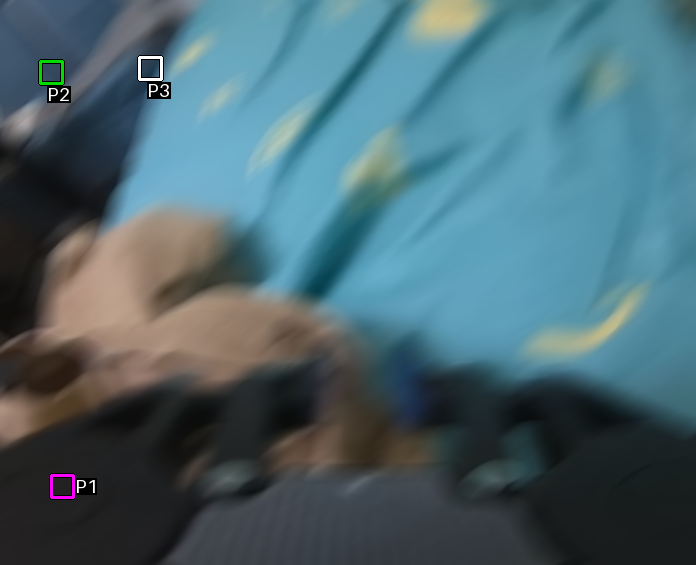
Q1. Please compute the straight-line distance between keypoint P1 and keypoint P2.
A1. 144.6 centimeters

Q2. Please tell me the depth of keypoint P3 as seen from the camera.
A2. 80.4 centimeters

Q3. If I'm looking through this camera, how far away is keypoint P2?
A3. 102.3 centimeters

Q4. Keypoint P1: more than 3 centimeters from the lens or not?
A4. yes

